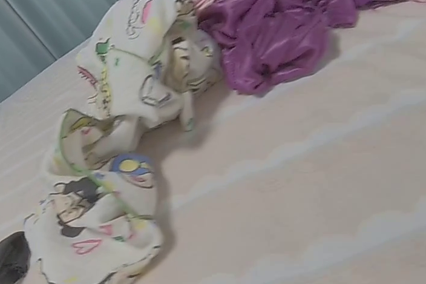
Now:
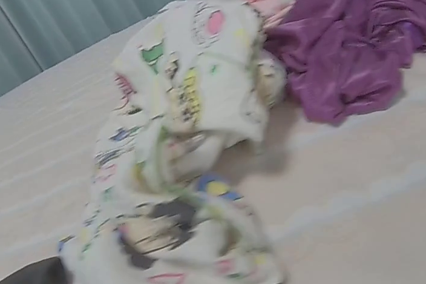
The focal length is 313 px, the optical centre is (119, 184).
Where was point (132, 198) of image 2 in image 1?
[53, 179]
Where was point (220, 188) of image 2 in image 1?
[132, 165]
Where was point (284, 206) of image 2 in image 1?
[192, 177]
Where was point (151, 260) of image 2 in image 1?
[77, 230]
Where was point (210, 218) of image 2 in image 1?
[108, 192]
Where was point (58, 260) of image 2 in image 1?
[22, 234]
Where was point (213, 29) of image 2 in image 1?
[143, 20]
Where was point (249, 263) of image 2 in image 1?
[129, 228]
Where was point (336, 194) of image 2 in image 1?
[238, 163]
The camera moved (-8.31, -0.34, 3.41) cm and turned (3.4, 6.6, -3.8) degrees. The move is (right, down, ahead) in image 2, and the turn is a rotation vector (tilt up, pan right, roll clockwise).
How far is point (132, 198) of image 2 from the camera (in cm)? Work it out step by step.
Match in image 1: (53, 179)
Lens distortion: small
With the camera's turn undone = (53, 179) rotated by (-3.4, -6.6, 3.8) degrees = (14, 192)
Shift in x = 14 - 132 = -118 px
Pixels from centre = 14 - 119 = -105 px
Depth = (focal length · move right - pixels from centre · move ahead) / shift = (313 · (-8.31) - (-105) · 3.41) / (-118) = (-2601.03 - (-358.05)) / (-118) = -2242.98 / (-118) = 19.0 cm
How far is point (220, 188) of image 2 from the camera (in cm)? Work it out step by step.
Match in image 1: (132, 165)
Lens distortion: small
With the camera's turn undone = (132, 165) rotated by (-3.4, -6.6, 3.8) degrees = (97, 183)
Shift in x = 97 - 220 = -123 px
Pixels from centre = 97 - 119 = -22 px
Depth = (focal length · move right - pixels from centre · move ahead) / shift = (313 · (-8.31) - (-22) · 3.41) / (-123) = (-2601.03 - (-75.02)) / (-123) = -2526.01 / (-123) = 20.5 cm
